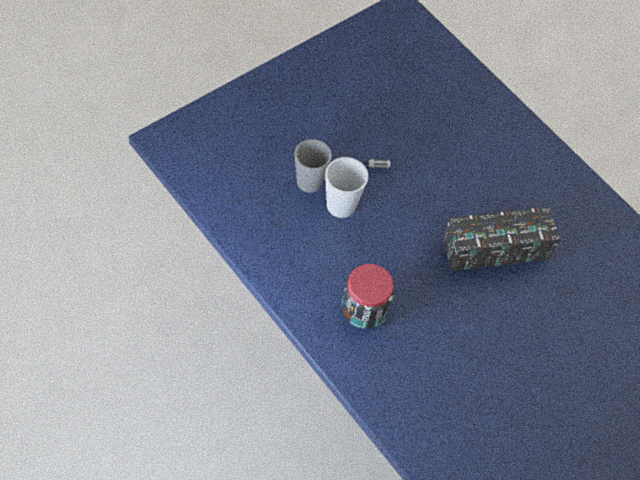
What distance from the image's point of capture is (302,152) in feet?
6.668

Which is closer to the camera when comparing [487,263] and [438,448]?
[438,448]

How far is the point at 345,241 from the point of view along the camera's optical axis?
2018 millimetres

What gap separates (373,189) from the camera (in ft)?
6.833

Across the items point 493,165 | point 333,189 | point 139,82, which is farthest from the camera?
point 139,82

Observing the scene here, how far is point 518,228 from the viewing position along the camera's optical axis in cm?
197.3

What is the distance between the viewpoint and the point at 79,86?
120.78 inches

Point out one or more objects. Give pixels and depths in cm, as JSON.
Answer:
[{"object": "jar", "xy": [367, 296], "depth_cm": 185.1}, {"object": "box", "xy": [500, 238], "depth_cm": 195.9}]

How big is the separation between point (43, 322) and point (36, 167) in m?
0.470

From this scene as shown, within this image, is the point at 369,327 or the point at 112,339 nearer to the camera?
the point at 369,327

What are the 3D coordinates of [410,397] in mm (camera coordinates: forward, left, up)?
(1867, -157, -273)

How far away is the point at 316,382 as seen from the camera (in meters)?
2.661

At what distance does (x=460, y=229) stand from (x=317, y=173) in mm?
283

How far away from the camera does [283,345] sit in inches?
106.50

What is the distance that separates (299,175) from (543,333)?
0.535m

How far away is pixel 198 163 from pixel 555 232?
68.7 centimetres

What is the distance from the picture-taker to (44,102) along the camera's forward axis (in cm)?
302.9

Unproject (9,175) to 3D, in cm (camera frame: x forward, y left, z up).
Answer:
(289.7, 83.4, 17.3)
